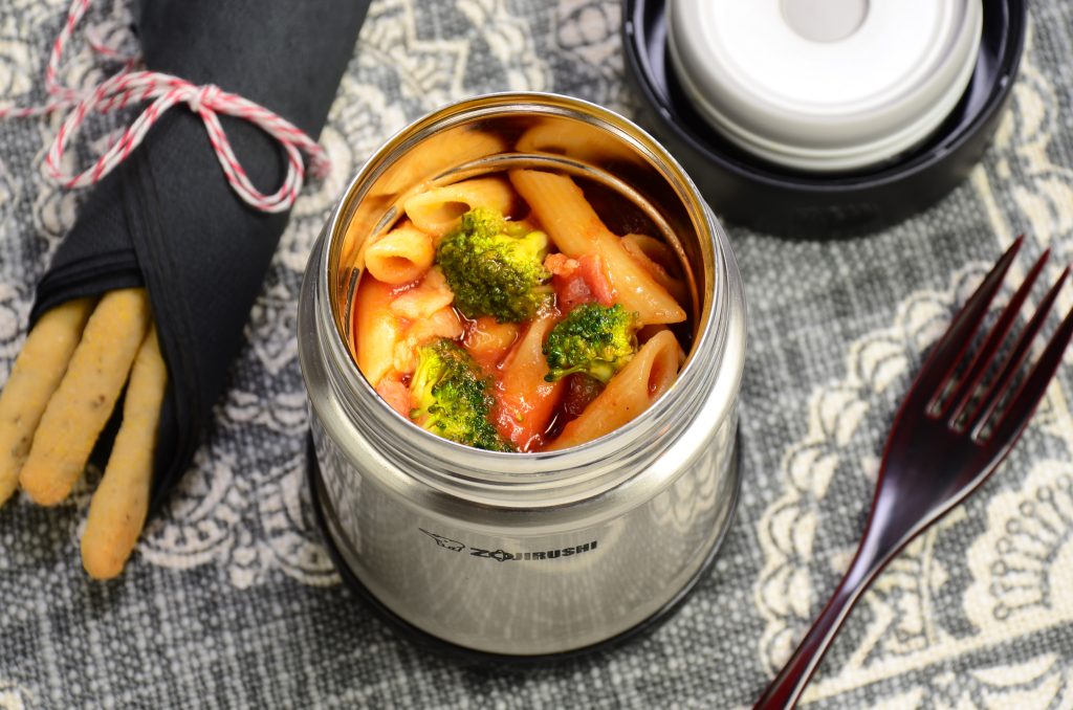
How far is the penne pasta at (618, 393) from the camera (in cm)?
54.5
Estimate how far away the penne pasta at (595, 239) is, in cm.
56.3
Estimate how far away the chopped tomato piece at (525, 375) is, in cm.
55.4
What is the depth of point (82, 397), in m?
0.621
